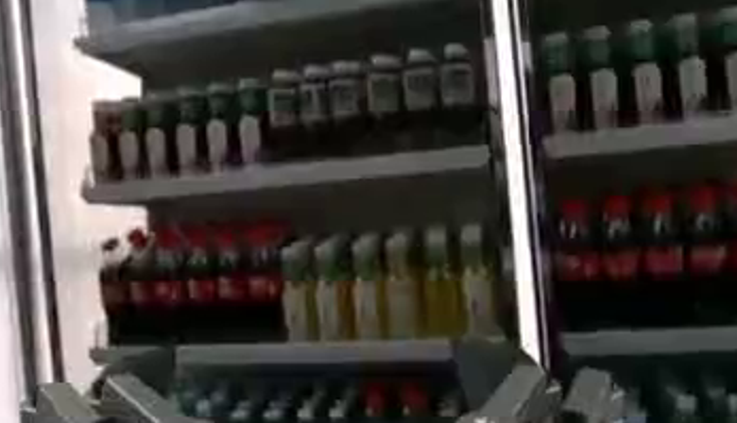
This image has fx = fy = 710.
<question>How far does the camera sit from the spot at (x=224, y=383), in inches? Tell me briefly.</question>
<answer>The depth of the spot at (x=224, y=383) is 63.5 inches.</answer>
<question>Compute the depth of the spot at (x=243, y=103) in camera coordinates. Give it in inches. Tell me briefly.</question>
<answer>The depth of the spot at (x=243, y=103) is 58.7 inches.</answer>
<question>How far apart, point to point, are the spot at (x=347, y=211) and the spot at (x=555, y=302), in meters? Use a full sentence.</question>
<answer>The segment joining the spot at (x=347, y=211) and the spot at (x=555, y=302) has a length of 0.620 meters.</answer>
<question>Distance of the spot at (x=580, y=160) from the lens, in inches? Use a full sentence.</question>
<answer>The spot at (x=580, y=160) has a depth from the camera of 61.1 inches.</answer>
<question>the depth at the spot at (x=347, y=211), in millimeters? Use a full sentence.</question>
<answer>Along the camera's viewing axis, the spot at (x=347, y=211) is 1733 millimeters out.</answer>
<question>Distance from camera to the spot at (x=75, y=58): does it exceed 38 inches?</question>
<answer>Yes.</answer>
